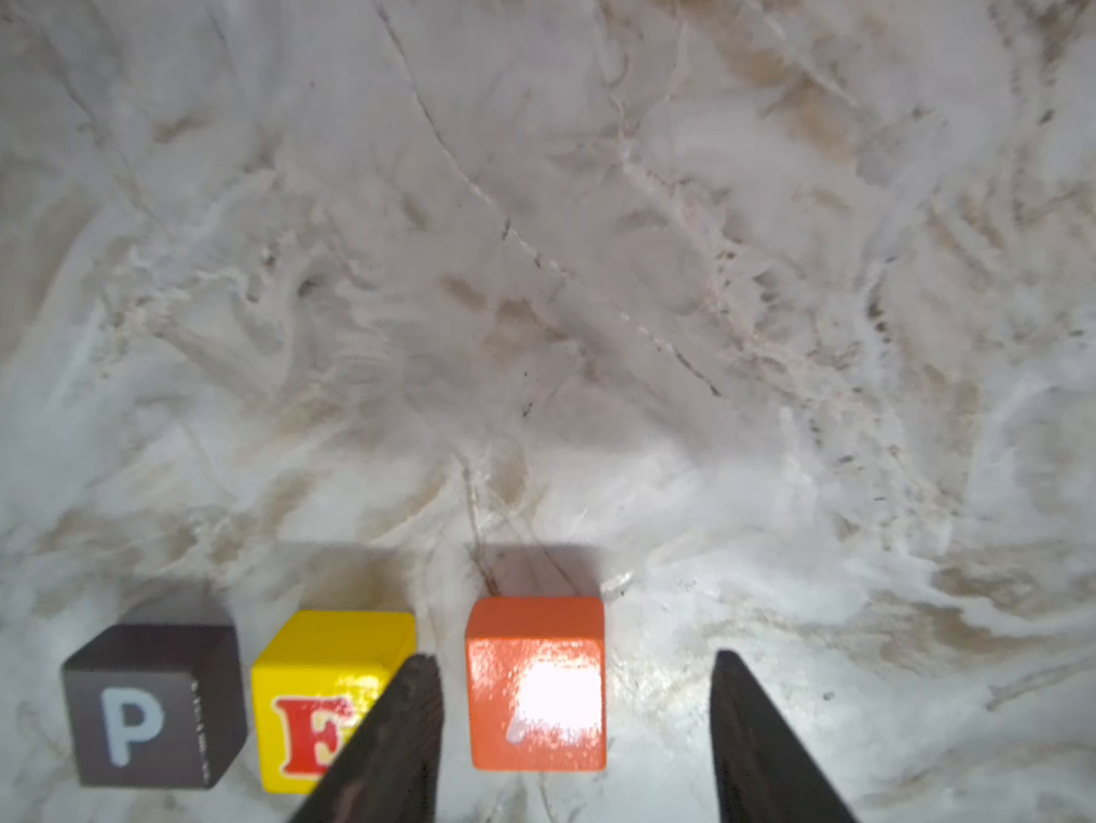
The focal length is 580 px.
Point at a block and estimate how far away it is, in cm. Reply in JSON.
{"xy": [533, 638], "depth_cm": 11.9}
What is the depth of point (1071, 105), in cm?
11.4
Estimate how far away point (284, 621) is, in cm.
13.6
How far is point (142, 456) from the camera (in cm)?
13.1
